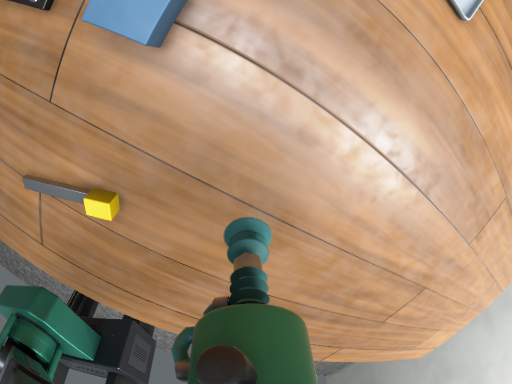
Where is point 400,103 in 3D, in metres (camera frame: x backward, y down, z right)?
(-0.229, -0.102, 0.167)

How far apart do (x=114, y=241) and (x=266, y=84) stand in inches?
11.79

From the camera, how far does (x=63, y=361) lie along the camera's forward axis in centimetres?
48.4

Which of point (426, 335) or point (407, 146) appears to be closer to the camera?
point (407, 146)

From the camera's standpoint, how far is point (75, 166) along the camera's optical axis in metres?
0.248

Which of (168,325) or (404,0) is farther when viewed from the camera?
(168,325)

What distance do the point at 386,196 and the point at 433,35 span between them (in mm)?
221

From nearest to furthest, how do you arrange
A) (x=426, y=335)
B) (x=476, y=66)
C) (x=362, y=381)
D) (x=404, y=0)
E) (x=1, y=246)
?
(x=404, y=0)
(x=476, y=66)
(x=426, y=335)
(x=1, y=246)
(x=362, y=381)

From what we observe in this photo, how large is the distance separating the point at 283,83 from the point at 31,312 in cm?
70.7

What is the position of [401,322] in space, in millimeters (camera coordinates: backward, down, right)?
(-499, 354, 394)

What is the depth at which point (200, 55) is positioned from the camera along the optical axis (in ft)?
0.660

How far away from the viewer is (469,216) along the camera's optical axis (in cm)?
32.5

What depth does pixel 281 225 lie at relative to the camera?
305 mm

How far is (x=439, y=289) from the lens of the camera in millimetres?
439

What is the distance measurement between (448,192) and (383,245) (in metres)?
0.139

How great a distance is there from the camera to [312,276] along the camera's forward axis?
360mm

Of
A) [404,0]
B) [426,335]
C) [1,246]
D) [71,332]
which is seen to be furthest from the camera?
[1,246]

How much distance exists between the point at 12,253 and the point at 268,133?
2900 mm

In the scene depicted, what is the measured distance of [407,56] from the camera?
0.659ft

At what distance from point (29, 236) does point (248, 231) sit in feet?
1.555

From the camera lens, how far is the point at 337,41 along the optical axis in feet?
0.647

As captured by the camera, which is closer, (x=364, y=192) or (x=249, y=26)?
(x=249, y=26)

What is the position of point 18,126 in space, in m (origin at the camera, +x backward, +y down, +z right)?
(-0.210, -0.092, -0.335)
